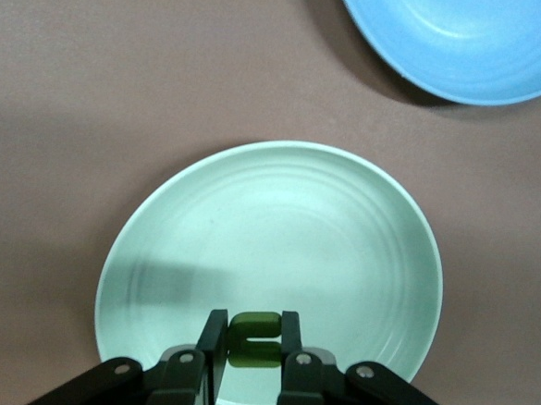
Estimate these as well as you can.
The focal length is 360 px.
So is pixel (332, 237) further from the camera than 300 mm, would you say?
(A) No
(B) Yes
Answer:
A
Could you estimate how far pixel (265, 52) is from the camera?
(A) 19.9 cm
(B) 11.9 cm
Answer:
A
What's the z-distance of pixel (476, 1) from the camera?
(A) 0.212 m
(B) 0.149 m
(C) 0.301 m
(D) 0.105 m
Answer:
A
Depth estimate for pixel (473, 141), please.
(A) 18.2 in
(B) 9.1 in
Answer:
B
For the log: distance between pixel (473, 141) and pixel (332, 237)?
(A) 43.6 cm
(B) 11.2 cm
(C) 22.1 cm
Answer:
B
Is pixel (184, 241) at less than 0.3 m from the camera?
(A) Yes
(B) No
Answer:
A
